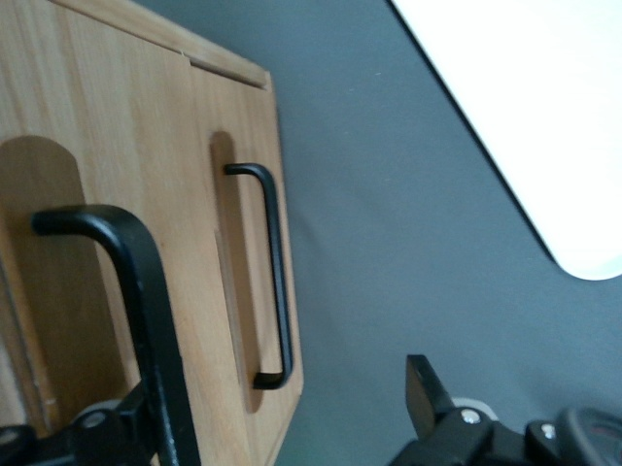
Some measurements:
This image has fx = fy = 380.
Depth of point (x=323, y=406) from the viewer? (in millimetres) 441 mm from the camera.
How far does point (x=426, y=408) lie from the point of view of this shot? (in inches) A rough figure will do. That's 4 in.
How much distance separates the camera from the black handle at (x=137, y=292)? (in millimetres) Roughly 109 mm.
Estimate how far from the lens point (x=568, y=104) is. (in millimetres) Close to 305 mm.
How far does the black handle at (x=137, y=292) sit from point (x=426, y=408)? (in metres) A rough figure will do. I'd say 0.09 m.
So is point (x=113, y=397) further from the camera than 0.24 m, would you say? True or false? false
